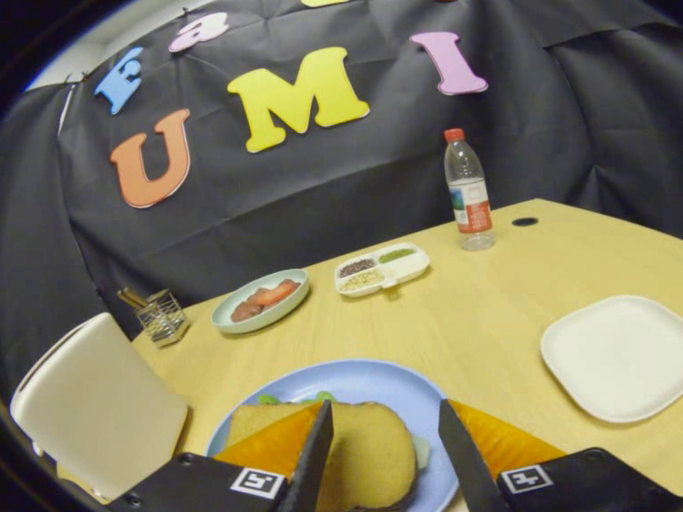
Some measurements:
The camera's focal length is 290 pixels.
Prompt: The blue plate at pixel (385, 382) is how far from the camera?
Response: Somewhere near 21.0 centimeters.

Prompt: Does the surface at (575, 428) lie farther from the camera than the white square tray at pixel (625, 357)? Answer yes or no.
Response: No

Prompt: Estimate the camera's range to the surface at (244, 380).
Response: That's 30.5 centimeters.

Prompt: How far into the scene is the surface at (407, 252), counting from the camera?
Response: Close to 53.9 centimeters.

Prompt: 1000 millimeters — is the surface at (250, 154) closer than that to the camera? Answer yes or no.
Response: Yes

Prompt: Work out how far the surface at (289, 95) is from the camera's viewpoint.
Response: About 70.3 centimeters from the camera.

